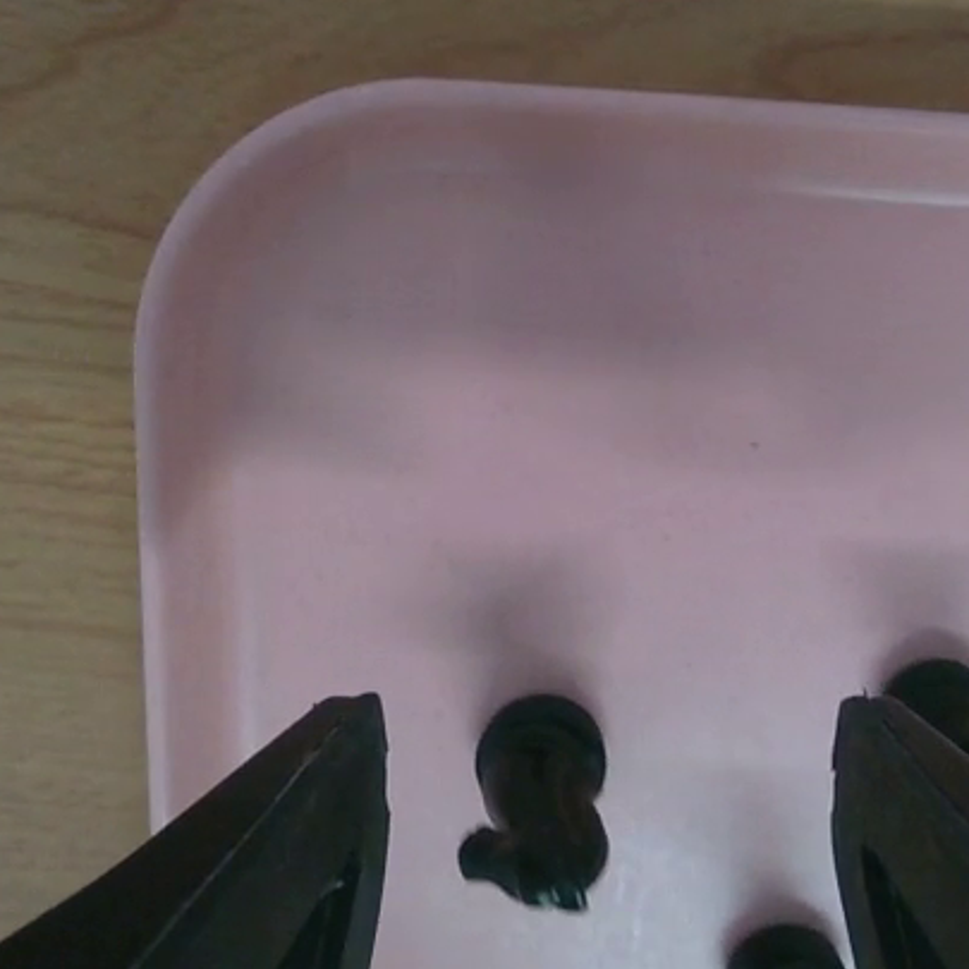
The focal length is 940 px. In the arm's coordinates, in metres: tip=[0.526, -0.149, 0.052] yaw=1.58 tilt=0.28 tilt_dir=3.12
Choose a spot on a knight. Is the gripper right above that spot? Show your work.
Knight: at (539, 800)
Going straight down, the gripper lands at: (611, 636)
Offset right in the picture ≈ -0.009 m
Offset up in the picture ≈ -0.014 m
Picture right, in the arm's axes = (cos(yaw), sin(yaw)) = (cos(1.58), sin(1.58)) = (-0.009, 1.000)
Picture up, in the arm's axes = (-sin(yaw), cos(yaw)) = (-1.000, -0.009)
Move = offset right × picture right + offset up × picture up = -0.009 × (-0.009, 1.000) + (-0.014) × (-1.000, -0.009) = (0.014, -0.009) m
Goal = tip + move = (0.526, -0.149) + (0.014, -0.009) = (0.540, -0.158) m
Distance to move = √(0.014² + (-0.009)²) = 0.017 m
Lined up (within 0.02 m)? 0.017 < 0.02, so yes
